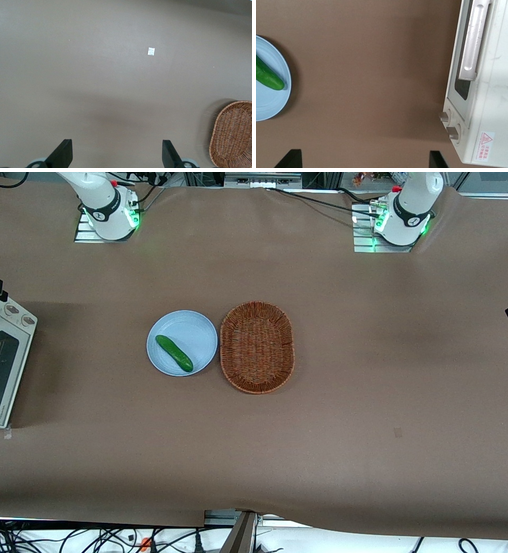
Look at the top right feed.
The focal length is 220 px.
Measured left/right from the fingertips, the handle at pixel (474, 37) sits 147 mm to the right.
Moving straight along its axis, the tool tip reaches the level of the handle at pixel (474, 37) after 185 mm.
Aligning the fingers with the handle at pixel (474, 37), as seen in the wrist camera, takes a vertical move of 90 mm up.
